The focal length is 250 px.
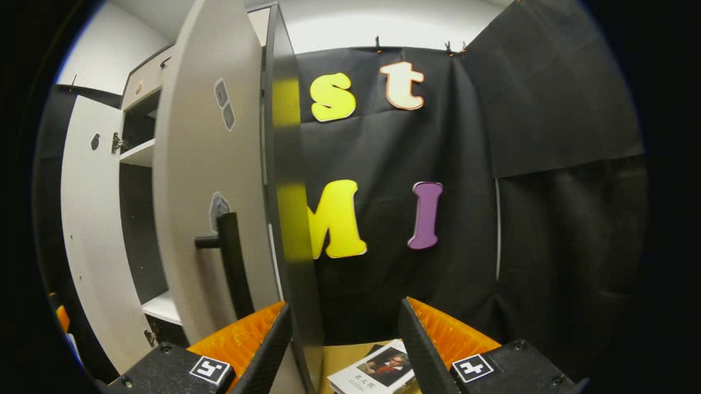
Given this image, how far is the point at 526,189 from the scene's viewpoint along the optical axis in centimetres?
77.5

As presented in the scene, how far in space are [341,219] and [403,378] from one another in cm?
65.5

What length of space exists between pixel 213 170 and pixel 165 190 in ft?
0.265

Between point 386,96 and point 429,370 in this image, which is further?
point 386,96

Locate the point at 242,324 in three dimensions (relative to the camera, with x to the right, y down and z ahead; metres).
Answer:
(-0.057, 0.076, 0.104)

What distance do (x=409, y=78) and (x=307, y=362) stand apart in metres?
1.187

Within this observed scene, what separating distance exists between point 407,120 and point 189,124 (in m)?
0.899

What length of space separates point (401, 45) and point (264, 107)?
1.006 meters

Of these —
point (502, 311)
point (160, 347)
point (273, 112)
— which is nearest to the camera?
point (160, 347)

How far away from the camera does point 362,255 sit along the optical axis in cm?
91.8

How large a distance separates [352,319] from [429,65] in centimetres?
137.0

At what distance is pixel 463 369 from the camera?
59 millimetres

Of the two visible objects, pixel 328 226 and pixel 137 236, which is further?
pixel 328 226

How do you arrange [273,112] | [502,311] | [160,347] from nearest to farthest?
[160,347]
[273,112]
[502,311]

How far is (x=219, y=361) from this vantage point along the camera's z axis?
6.1cm

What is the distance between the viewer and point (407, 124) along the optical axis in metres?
0.932

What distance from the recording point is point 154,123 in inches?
21.92

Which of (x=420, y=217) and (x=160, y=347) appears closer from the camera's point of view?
(x=160, y=347)

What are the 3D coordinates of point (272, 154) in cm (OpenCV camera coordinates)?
(-12.2, -7.7, 36.7)

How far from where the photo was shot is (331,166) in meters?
0.903

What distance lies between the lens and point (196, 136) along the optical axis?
0.565 feet

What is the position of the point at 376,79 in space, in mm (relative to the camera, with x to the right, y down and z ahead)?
(117, -581, 937)

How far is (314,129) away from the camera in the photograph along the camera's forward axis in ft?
2.938
